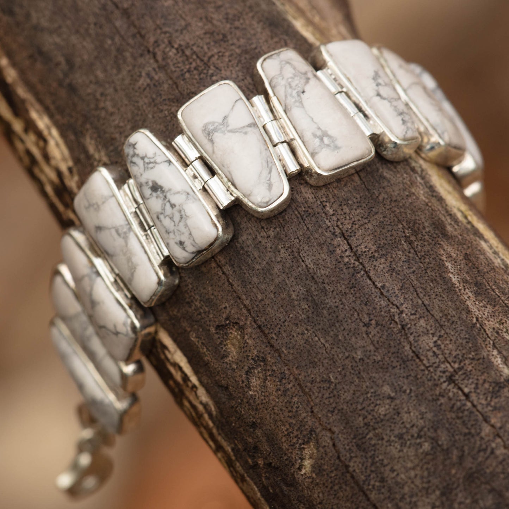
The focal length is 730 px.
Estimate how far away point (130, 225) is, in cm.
11.9
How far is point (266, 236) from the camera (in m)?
0.116
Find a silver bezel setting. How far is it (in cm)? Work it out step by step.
Position in the image: (295, 138)
Opposite edges: (256, 62), (336, 179)
Size in the image = √((336 − 256)² + (179 − 62)²) = 142 px
True size ≈ 2.2 cm
Distance = focal length × true size / size in the image = 730 × 2.2 / 142 = 11.3 cm
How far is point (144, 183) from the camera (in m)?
0.115
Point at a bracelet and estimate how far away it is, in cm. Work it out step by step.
Position in the image: (215, 180)
Opposite edges: (56, 348), (395, 55)
Size in the image = √((395 − 56)² + (348 − 55)²) = 448 px
True size ≈ 7.2 cm
Distance = focal length × true size / size in the image = 730 × 7.2 / 448 = 11.7 cm
